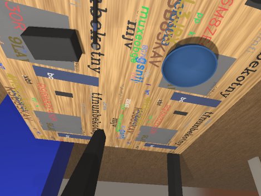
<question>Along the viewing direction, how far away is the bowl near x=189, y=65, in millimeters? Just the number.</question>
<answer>356</answer>
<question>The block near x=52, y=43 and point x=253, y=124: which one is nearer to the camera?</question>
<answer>block near x=52, y=43</answer>
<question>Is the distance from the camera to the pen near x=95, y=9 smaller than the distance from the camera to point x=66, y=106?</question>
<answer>Yes</answer>
